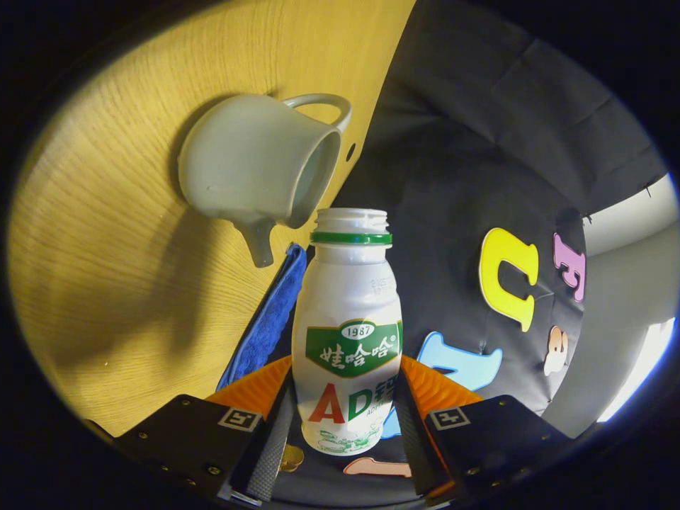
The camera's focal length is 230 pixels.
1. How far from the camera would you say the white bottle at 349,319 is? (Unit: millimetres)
86
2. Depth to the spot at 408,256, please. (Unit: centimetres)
52
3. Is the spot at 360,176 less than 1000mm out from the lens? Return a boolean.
True
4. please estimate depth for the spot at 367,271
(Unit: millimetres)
92
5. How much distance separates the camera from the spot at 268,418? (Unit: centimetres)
6
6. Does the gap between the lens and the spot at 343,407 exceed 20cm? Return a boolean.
False
